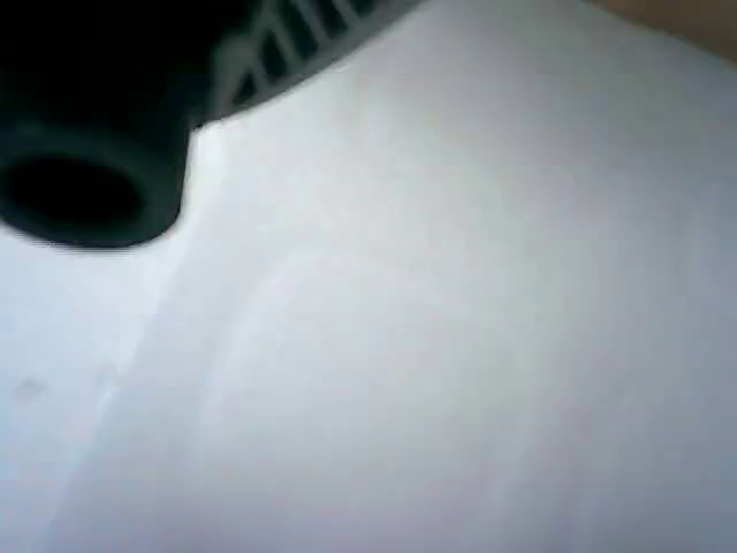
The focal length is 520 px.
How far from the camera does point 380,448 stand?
0.779ft

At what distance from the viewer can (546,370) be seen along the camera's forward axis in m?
0.24

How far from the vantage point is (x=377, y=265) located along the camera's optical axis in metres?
0.22

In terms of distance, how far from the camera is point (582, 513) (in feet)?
0.82

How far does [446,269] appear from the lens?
223mm

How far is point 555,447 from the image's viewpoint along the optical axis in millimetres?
244

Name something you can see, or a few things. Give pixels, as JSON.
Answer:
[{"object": "black sleeve", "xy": [86, 195]}]

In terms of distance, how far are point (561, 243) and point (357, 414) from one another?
11.7cm

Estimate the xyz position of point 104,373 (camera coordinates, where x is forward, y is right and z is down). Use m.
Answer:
(0.222, -0.118, 0.041)

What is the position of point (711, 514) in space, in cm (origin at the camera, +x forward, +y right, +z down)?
(25.7, 16.4, 11.8)

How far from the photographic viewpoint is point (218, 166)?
0.21m

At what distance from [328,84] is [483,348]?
0.423 ft

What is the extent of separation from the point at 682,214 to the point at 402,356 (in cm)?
13.6

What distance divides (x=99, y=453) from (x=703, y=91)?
30.0 centimetres

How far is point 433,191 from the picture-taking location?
217 millimetres
